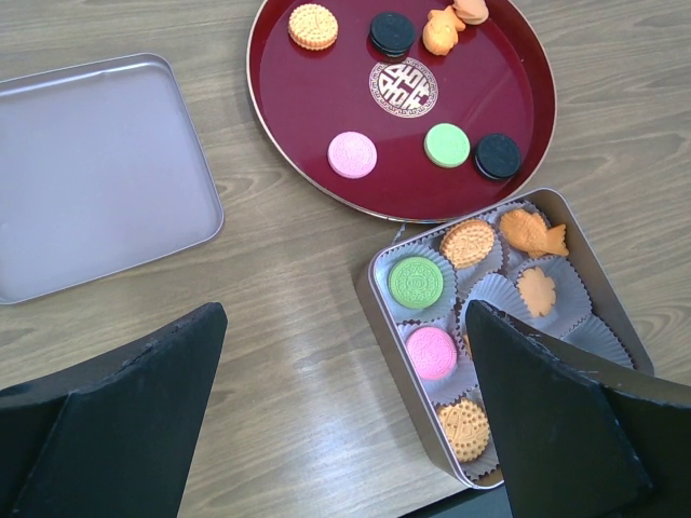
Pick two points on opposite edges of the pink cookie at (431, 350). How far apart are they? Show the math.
Actual size ≈ 4.3 cm
Edges: (422, 327), (443, 376)
Size in the image = √((443 - 422)² + (376 - 327)²) = 53 px
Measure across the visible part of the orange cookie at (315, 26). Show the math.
Actual size ≈ 4.6 cm
Edges: (288, 26), (337, 26)
Size in the image = 337 - 288 = 49 px
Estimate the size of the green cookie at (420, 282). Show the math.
Actual size ≈ 4.5 cm
Edges: (389, 282), (443, 282)
Size in the image = 443 - 389 = 54 px
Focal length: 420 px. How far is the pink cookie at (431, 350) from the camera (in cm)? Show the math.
Depth = focal length · actual size / size in the image = 420 · 4.3 / 53 = 34.1 cm
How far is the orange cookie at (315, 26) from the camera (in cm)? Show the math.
Depth = focal length · actual size / size in the image = 420 · 4.6 / 49 = 39.4 cm
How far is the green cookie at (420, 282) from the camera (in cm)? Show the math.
Depth = focal length · actual size / size in the image = 420 · 4.5 / 54 = 35.0 cm
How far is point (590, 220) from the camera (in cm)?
41.6
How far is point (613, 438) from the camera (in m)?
0.07
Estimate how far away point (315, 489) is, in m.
0.32
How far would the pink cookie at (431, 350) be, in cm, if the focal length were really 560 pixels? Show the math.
Depth = focal length · actual size / size in the image = 560 · 4.3 / 53 = 45.4 cm
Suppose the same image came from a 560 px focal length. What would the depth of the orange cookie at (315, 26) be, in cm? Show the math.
Depth = focal length · actual size / size in the image = 560 · 4.6 / 49 = 52.6 cm
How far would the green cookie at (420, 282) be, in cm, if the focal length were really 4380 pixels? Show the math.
Depth = focal length · actual size / size in the image = 4380 · 4.5 / 54 = 365.0 cm
